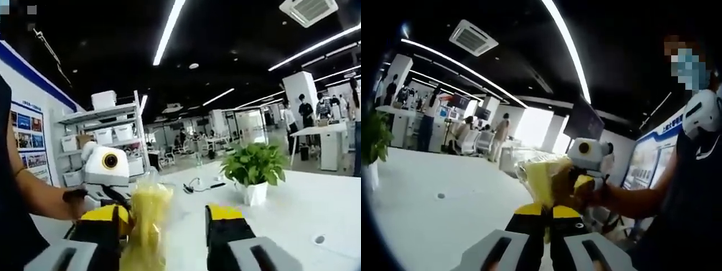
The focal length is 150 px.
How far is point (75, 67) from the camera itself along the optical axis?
211.2cm

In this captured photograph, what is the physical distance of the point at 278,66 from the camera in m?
3.15

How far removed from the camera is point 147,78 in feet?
11.18

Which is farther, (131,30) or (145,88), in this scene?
(145,88)

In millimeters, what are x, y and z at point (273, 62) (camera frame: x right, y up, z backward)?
(2519, 1922, -3104)

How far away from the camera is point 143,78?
130.87 inches

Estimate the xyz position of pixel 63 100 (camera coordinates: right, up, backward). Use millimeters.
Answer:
(-2344, 760, -2369)

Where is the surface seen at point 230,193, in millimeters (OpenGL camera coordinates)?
(329, -364, -881)

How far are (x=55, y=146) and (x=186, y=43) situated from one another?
2.84 meters

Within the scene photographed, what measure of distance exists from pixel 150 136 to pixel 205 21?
415.1cm

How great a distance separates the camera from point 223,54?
2.80 m

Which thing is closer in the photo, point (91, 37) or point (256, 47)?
point (91, 37)

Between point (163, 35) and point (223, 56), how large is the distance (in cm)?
154.6

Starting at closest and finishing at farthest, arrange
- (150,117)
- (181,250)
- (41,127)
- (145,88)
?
(181,250), (41,127), (145,88), (150,117)

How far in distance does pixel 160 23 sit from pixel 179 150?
4.34 m

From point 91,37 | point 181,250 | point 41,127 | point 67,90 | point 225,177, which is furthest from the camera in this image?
point 67,90

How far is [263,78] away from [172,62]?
3.09 metres

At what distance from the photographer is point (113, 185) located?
0.699 feet

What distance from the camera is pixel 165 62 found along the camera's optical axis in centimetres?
287.6

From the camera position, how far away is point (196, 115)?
579.5 cm

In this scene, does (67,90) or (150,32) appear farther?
(67,90)

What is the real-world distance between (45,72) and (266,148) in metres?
2.94

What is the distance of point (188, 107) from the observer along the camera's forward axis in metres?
5.56
